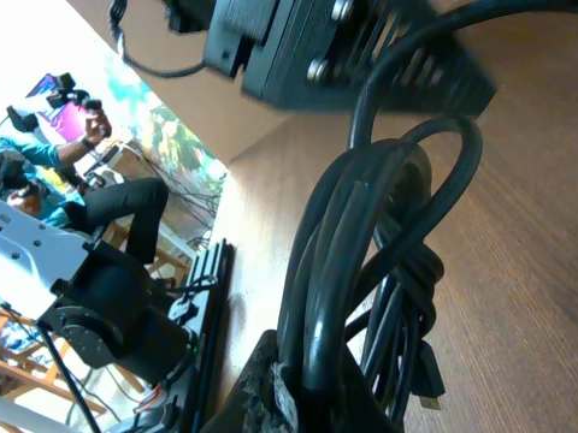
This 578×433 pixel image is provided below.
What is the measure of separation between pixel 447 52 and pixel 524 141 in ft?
0.95

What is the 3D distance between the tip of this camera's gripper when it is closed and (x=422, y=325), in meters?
0.05

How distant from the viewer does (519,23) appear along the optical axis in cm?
52.2

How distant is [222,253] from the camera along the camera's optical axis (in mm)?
562

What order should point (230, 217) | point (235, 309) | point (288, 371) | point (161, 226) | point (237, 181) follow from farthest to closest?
point (161, 226), point (237, 181), point (230, 217), point (235, 309), point (288, 371)

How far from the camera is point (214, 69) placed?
0.14 meters

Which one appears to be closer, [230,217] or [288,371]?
[288,371]

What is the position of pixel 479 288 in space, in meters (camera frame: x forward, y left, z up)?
(0.287, -0.144, -0.054)

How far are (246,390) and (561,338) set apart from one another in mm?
242

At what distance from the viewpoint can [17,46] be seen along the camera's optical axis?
2157mm

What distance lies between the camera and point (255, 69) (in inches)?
5.44

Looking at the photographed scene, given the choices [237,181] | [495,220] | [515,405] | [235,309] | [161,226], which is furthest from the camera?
[161,226]

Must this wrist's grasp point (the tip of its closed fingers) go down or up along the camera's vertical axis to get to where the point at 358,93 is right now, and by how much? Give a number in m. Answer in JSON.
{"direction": "up", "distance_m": 0.079}

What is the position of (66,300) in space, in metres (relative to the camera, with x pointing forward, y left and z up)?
(0.325, 0.179, -0.067)

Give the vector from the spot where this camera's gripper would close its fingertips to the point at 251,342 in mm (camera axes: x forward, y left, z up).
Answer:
(318, 45, -97)

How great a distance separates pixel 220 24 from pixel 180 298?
16.92 inches

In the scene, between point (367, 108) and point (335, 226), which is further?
point (367, 108)

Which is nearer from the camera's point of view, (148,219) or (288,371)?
(288,371)

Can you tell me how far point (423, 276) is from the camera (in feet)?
0.40

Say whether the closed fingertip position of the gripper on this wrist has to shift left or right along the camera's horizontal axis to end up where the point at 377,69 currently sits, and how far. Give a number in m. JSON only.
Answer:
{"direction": "right", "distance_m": 0.024}

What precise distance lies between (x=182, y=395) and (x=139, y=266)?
0.426 feet

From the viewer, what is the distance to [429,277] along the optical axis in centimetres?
12.2

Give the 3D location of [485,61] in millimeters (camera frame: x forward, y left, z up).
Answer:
(509, -266, 209)

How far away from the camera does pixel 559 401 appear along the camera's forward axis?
0.21 m

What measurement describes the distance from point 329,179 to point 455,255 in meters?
0.26

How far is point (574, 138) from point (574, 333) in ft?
0.61

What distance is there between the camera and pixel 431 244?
1.142 ft
